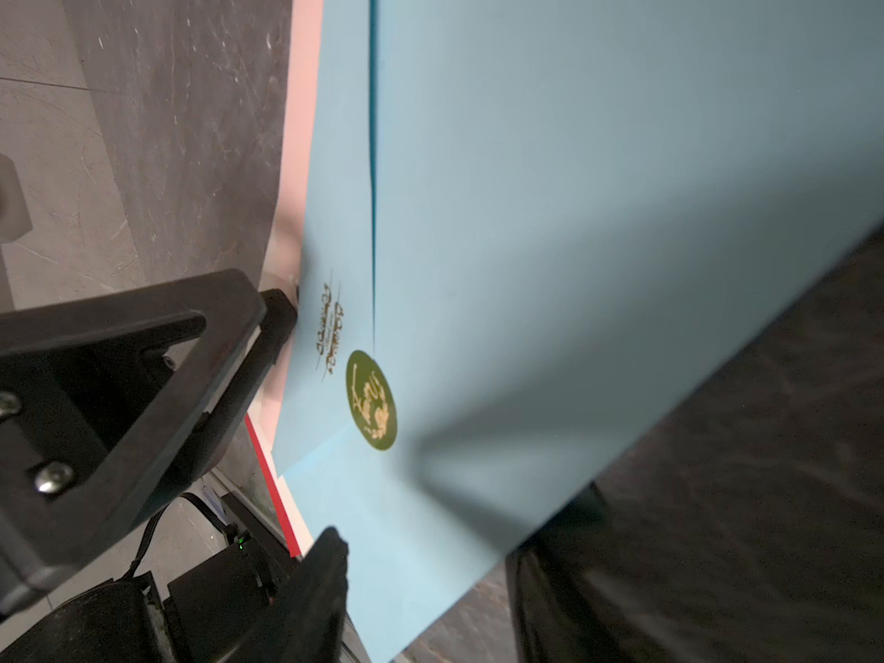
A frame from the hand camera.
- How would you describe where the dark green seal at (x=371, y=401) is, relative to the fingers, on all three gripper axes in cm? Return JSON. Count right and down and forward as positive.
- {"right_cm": -2.2, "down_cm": -1.2, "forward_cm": 4.0}
